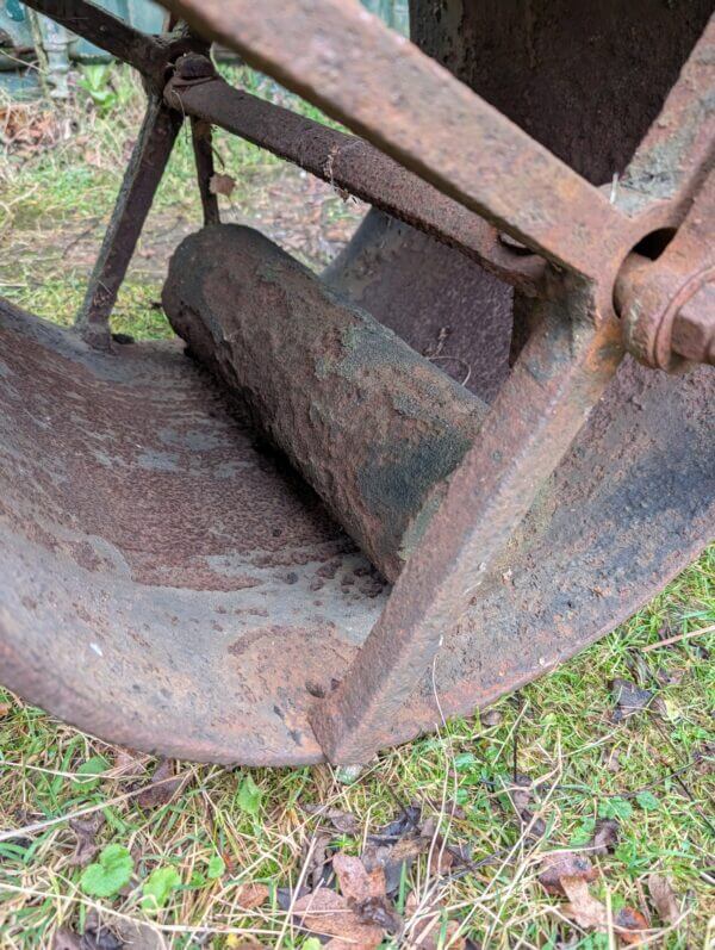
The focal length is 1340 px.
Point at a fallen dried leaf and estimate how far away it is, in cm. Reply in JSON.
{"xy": [335, 919], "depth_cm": 66.0}
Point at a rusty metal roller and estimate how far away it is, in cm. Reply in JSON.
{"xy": [324, 384], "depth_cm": 77.8}
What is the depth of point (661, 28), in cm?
79.6
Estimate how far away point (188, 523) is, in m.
0.79
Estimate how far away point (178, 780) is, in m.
0.72
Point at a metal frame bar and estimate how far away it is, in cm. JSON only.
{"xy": [472, 521], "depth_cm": 58.1}
